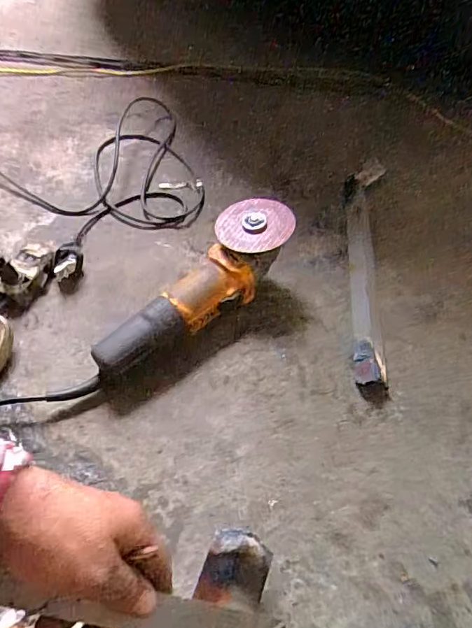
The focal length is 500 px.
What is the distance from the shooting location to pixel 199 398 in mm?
562

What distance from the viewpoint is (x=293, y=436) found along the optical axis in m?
0.530

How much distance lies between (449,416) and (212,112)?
0.675 meters

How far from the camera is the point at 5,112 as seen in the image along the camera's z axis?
38.96 inches

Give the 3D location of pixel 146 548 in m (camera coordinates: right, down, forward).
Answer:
(-0.056, 0.147, 0.311)

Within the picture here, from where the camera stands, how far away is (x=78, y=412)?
55.3cm

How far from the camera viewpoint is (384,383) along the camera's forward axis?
561 millimetres

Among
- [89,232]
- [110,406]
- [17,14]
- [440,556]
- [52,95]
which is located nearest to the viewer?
[440,556]

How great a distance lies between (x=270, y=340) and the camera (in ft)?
1.967

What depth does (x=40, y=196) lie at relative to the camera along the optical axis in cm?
80.0

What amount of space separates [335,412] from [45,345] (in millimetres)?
359

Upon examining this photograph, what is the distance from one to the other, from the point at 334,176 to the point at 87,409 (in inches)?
20.89

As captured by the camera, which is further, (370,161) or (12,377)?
(370,161)

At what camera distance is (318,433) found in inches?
20.91

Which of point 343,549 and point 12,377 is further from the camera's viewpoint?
point 12,377

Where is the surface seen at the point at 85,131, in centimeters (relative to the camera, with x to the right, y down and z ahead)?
(-28.5, -34.5, 94.3)

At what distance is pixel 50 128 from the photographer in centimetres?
96.3

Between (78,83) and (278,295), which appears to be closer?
(278,295)

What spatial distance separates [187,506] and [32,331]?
30.0 cm

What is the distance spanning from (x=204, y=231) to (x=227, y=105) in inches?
12.93

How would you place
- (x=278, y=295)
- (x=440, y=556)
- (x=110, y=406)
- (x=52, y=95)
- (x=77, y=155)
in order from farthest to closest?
1. (x=52, y=95)
2. (x=77, y=155)
3. (x=278, y=295)
4. (x=110, y=406)
5. (x=440, y=556)

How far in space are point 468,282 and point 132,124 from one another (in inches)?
25.38

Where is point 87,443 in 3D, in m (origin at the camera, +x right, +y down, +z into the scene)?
(-0.157, 0.137, 0.526)
